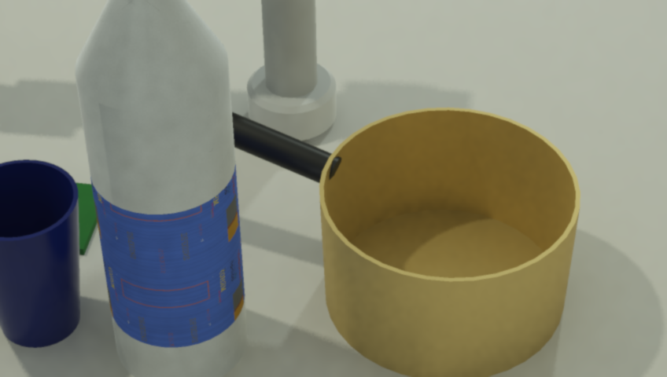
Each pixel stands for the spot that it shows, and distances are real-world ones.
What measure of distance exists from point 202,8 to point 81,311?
36.2 cm

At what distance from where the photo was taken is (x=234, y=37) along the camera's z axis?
4.342ft

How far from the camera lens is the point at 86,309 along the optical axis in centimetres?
109.0

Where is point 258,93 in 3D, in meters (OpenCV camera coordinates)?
(-0.057, -0.072, 1.210)

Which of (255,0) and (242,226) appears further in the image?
(255,0)

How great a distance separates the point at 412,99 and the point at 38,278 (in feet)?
1.224

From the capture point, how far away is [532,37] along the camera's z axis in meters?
1.318

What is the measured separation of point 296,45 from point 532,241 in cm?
22.6

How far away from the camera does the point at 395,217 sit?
1.150m

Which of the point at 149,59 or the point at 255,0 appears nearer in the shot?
the point at 149,59

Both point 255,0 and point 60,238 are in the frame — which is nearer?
point 60,238

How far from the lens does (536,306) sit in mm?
1018

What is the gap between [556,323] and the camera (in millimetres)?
1065

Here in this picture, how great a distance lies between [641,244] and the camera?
113.2 cm

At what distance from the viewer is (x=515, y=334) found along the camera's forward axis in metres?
1.023

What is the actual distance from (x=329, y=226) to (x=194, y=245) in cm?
10.0

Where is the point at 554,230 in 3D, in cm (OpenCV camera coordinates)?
(15.2, 2.9, 109.6)
